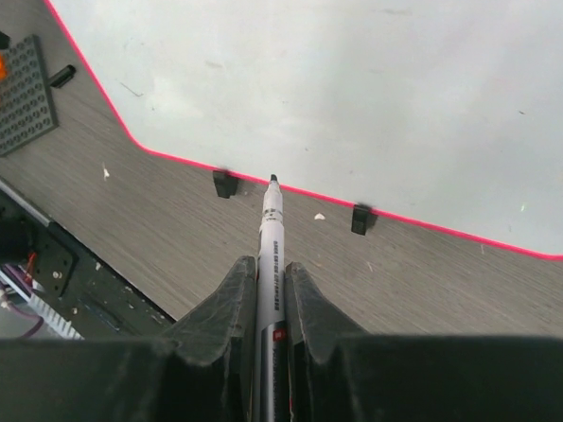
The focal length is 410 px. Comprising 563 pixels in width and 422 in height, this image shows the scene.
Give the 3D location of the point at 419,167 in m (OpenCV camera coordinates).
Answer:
(0.096, -0.030, 0.285)

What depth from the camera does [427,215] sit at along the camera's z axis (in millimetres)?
319

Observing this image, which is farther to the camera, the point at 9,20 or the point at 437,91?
the point at 9,20

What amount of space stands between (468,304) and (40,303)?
541mm

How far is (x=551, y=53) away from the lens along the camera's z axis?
0.625 ft

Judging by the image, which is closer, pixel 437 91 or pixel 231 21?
pixel 437 91

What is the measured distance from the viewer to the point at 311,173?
1.134 ft

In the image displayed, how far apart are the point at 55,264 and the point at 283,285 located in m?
0.504

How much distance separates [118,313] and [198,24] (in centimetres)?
37.1

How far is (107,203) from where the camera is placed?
50.5cm

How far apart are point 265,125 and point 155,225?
218mm

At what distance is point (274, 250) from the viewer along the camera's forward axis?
0.145 m

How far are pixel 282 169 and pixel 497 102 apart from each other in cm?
18.1

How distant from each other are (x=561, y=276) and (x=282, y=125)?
24.6 cm

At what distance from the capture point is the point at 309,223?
0.397 meters

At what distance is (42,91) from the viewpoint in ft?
1.745

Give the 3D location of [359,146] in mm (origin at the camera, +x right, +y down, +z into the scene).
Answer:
(56, -46, 295)

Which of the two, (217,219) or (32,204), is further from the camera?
(32,204)

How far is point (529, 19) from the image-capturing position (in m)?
0.185

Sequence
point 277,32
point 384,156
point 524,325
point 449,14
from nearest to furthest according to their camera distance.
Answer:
1. point 449,14
2. point 277,32
3. point 384,156
4. point 524,325

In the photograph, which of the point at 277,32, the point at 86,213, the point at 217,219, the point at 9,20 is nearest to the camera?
the point at 277,32

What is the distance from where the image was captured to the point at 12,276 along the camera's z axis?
58.4 cm

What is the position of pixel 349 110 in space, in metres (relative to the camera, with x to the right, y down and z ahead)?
(0.045, -0.067, 0.273)
